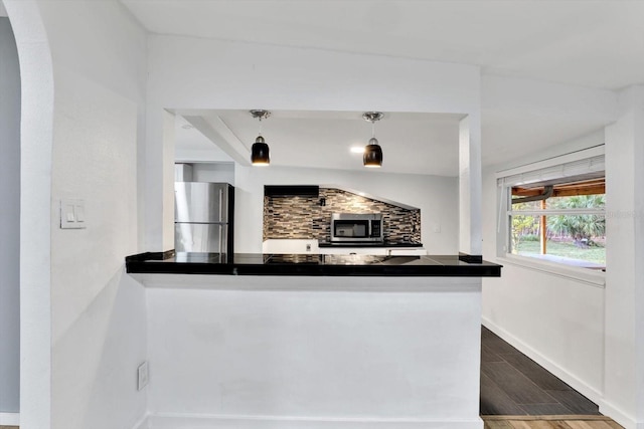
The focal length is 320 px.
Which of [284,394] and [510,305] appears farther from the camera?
[510,305]

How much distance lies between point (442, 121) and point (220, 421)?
2286 millimetres

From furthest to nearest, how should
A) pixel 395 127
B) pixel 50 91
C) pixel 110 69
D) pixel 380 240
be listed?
pixel 380 240
pixel 395 127
pixel 110 69
pixel 50 91

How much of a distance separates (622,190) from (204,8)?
2.80m

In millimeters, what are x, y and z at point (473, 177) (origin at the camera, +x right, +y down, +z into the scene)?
(897, -220, 1917)

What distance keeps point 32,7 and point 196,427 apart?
2160 millimetres

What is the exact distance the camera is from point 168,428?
1913 millimetres

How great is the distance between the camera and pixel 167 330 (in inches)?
76.0

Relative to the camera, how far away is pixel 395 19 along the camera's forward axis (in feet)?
5.09

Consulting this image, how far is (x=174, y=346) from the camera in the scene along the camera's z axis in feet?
6.34

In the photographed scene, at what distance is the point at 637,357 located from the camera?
209 cm

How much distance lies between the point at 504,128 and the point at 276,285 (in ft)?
6.68

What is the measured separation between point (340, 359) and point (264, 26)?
190 cm

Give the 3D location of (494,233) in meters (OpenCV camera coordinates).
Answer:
(2.06, 0.23, 3.86)

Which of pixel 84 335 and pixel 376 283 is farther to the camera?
pixel 376 283

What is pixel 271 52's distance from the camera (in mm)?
1888

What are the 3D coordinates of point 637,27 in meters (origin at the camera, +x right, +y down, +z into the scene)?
(1.46, -0.87, 1.50)

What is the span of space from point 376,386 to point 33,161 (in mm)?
1998

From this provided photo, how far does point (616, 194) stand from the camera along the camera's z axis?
2225mm

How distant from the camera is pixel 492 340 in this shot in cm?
363

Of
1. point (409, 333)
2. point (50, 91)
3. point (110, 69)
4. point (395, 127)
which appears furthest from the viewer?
point (395, 127)

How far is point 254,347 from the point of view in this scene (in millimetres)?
1924

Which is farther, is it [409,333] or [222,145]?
[222,145]
